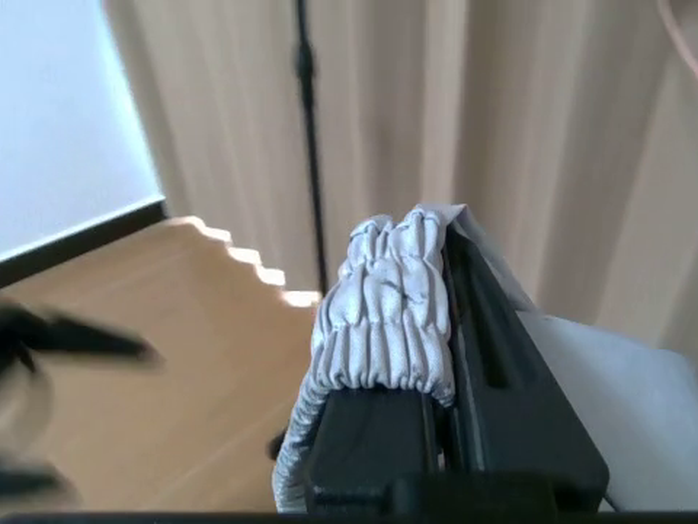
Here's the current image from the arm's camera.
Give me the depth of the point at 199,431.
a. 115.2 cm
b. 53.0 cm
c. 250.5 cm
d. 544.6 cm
a. 115.2 cm
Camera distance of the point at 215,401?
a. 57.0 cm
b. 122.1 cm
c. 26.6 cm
b. 122.1 cm
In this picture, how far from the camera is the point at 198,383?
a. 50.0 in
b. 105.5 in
a. 50.0 in
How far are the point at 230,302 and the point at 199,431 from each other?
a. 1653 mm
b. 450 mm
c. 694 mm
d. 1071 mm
b. 450 mm
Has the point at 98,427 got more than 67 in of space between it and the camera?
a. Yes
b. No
b. No
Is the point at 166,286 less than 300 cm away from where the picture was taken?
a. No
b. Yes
b. Yes
